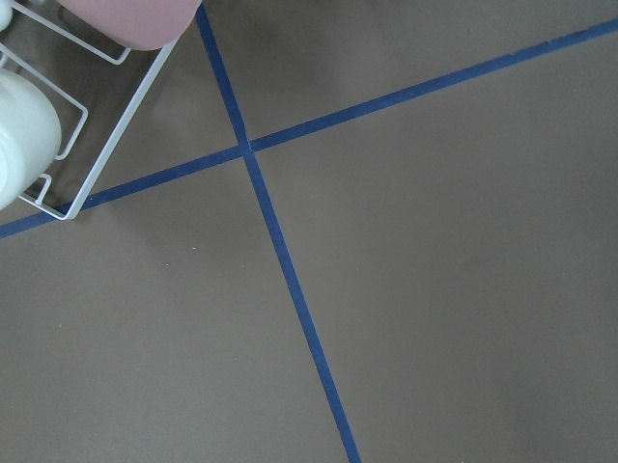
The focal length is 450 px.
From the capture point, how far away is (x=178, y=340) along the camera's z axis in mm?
374

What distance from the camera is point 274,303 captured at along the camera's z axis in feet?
1.233

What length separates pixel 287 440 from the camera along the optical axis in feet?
1.256

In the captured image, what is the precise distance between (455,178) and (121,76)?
0.284 m

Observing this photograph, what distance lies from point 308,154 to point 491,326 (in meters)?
0.215

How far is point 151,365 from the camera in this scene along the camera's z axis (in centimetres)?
37.4

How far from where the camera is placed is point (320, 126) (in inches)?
14.54

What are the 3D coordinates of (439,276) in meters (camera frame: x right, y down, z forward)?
(0.111, 0.036, 0.381)

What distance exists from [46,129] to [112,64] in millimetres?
125

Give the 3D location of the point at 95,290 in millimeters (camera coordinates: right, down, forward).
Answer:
(-176, 46, 368)

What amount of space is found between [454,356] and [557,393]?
3.91 inches

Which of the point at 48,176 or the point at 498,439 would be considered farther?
the point at 498,439

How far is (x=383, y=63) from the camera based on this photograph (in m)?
0.369

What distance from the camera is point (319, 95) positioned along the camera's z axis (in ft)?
1.207

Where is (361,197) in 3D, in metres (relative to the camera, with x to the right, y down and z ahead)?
(0.043, -0.031, 0.374)

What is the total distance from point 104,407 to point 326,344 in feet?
0.631

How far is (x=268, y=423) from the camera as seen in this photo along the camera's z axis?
0.381m

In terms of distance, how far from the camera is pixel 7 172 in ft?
0.703

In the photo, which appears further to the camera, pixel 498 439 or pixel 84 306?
pixel 498 439

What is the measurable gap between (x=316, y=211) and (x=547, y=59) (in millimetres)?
232
